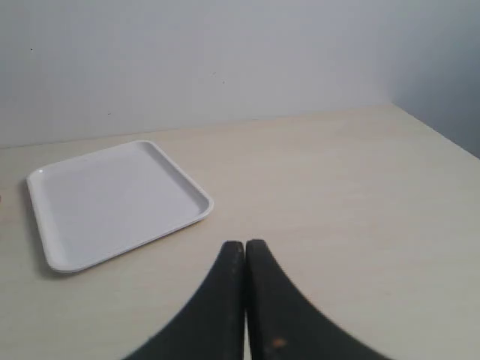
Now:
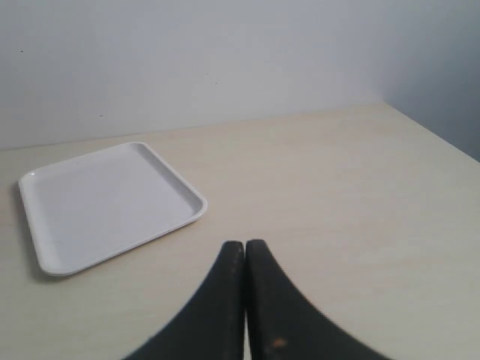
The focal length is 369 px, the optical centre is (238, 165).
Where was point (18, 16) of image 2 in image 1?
[28, 15]
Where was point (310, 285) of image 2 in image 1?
[315, 286]
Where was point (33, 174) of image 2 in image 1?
[41, 171]
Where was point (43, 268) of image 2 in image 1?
[50, 265]
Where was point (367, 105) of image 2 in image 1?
[375, 106]
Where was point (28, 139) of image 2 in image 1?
[36, 136]
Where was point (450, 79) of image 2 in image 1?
[459, 81]
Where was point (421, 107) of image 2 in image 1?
[429, 109]
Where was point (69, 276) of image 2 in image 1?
[76, 273]
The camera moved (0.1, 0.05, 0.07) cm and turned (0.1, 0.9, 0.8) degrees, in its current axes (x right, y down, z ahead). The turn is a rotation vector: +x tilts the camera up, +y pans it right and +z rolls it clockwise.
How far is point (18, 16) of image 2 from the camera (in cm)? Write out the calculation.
In image 1: (28, 15)
Lens distortion: small
Corrected for the turn = (28, 15) rotated by (-0.1, -0.9, -0.8) degrees = (18, 17)
Shift in y = 17 − 16 = 1 px, too small to triangulate
Estimated depth ≈ 56.6 cm
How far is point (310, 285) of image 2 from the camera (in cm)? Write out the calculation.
In image 1: (315, 286)
Lens distortion: small
Corrected for the turn = (315, 286) rotated by (-0.1, -0.9, -0.8) degrees = (311, 285)
Shift in x = 311 − 310 = 1 px, too small to triangulate
Estimated depth ≈ 36.7 cm
